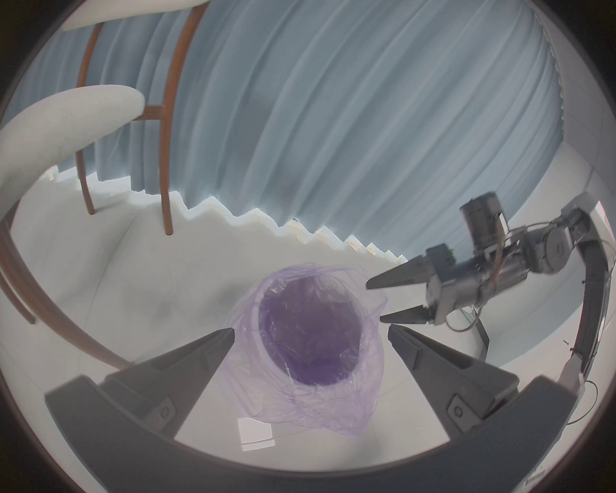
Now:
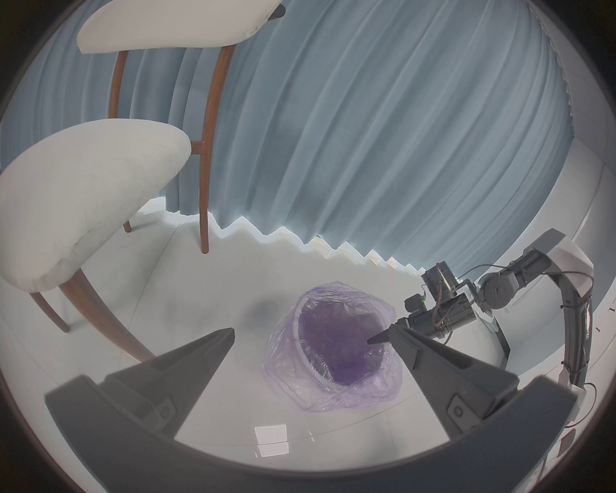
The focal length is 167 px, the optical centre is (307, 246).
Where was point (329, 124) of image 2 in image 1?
[308, 96]
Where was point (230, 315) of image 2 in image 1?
[194, 303]
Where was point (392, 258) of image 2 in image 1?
[371, 244]
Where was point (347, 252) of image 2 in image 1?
[325, 237]
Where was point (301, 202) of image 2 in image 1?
[276, 181]
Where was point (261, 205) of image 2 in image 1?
[231, 183]
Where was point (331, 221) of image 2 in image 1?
[309, 203]
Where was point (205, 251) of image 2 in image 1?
[169, 233]
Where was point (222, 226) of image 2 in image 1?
[189, 206]
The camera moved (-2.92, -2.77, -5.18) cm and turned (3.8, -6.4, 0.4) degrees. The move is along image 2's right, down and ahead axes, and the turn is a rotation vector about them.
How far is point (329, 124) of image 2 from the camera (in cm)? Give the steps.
Match in image 1: (308, 96)
Lens distortion: too large to triangulate
Depth by eye ≈ 53.4 cm
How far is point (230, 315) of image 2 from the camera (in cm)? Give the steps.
Match in image 1: (194, 303)
Lens distortion: too large to triangulate
Depth by eye ≈ 46.4 cm
